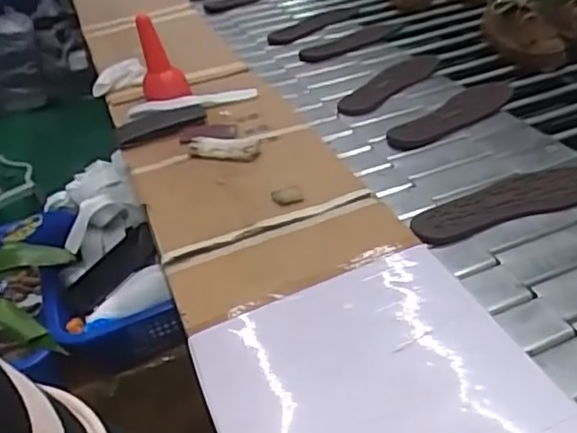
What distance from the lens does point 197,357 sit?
539mm

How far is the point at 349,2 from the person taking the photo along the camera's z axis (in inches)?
65.13

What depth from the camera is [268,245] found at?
66.1cm

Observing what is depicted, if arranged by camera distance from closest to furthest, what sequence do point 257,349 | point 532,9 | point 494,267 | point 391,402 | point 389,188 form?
point 391,402 < point 257,349 < point 494,267 < point 389,188 < point 532,9

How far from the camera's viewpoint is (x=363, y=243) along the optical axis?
650 mm

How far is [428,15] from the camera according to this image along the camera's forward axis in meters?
1.376

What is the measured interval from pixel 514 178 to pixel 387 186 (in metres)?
0.166

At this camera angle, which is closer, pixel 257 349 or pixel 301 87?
pixel 257 349

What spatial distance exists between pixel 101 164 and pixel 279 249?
19.94 inches

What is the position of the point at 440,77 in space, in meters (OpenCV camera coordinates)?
(0.273, -0.248, 1.078)

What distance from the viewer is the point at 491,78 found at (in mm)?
1048

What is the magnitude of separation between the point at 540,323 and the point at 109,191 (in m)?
0.684

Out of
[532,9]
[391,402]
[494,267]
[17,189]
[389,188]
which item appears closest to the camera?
[391,402]

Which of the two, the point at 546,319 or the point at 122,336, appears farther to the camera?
the point at 122,336

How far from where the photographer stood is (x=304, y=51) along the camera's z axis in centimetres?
127.1

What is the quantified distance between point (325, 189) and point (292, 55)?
64.3 cm

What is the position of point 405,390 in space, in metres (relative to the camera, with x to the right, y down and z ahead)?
(0.091, 0.137, 0.453)

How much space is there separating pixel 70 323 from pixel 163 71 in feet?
1.360

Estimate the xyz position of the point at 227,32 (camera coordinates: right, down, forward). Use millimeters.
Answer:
(-142, -445, 1560)

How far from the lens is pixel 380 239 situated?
2.118 ft

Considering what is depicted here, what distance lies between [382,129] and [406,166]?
0.124m

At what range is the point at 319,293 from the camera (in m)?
0.564
